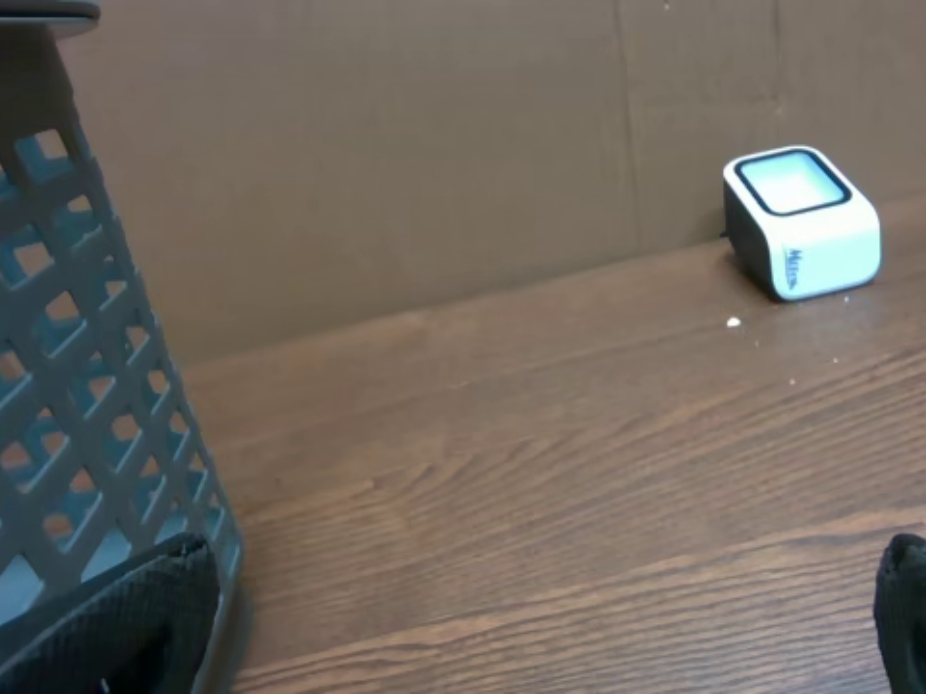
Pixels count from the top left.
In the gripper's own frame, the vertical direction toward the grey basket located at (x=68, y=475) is down.
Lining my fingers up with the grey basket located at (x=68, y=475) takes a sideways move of 139 millimeters left.
